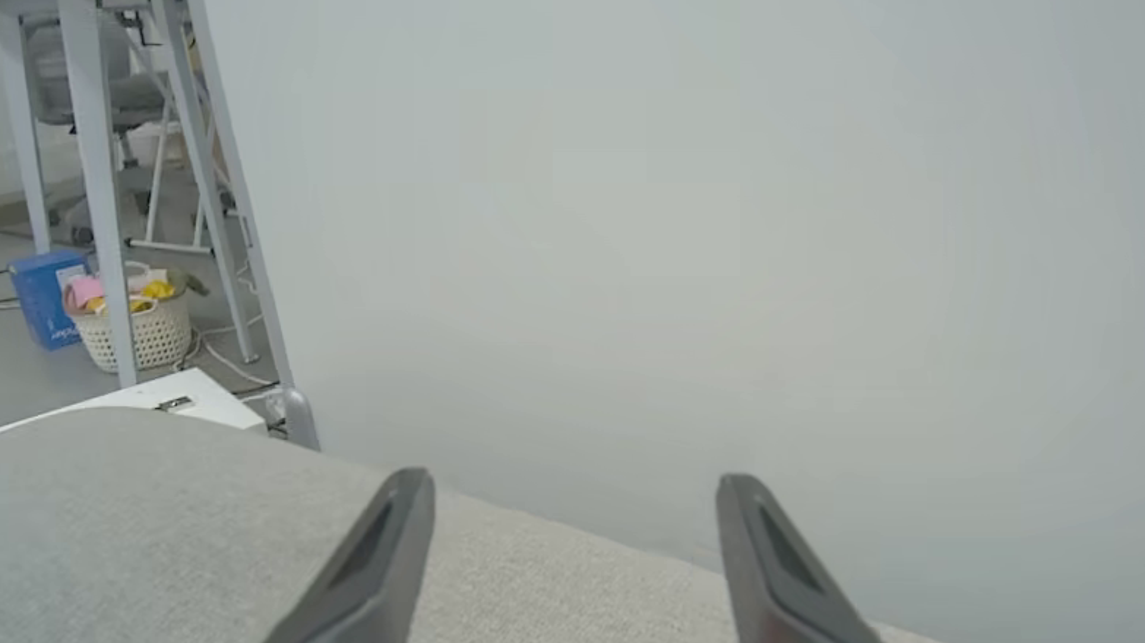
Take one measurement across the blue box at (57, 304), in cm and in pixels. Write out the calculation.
Real span ≈ 21.8 cm
Opposite edges: (43, 254), (69, 343)
Span in the image = √((69 − 43)² + (343 − 254)²) = 93 px
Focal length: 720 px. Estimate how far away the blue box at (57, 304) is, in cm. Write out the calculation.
Depth = focal length × real span / span in the image = 720 × 21.8 / 93 = 168.8 cm
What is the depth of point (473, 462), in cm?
78.7
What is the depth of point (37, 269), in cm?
168.2
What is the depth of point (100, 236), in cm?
120.4
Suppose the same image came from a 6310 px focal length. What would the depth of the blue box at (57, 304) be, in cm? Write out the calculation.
Depth = focal length × real span / span in the image = 6310 × 21.8 / 93 = 1479.1 cm
